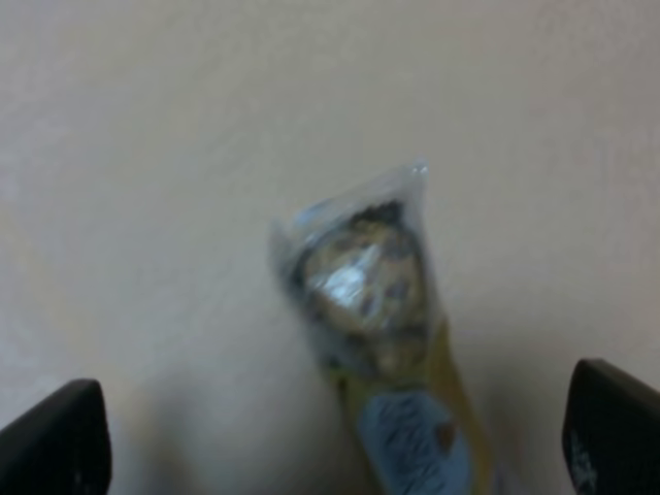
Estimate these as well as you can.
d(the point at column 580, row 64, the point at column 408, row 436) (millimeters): 122
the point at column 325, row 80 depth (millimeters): 184
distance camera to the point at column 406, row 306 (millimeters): 163
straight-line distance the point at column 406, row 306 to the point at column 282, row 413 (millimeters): 61
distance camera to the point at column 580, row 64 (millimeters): 192
